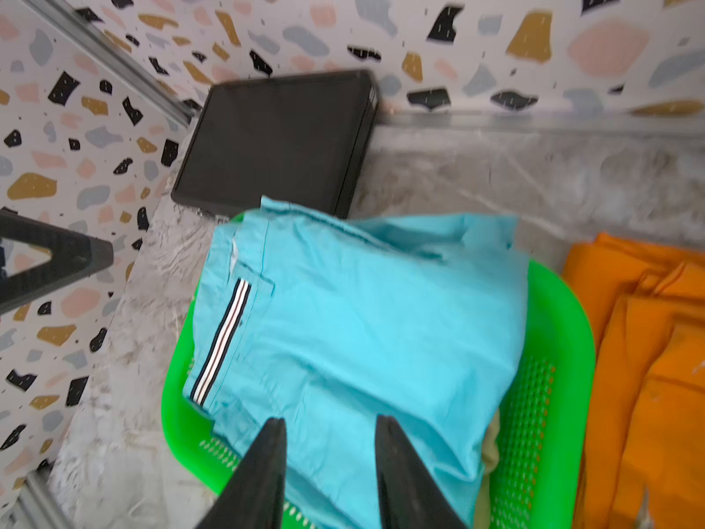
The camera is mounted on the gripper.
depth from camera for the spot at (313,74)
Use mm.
415 mm
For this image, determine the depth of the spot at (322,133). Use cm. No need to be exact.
38 cm
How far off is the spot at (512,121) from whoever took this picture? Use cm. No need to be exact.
37 cm
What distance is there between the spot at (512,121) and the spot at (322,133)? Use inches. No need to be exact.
9 in
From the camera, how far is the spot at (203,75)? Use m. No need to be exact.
0.51 m
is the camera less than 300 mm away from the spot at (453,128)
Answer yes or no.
No
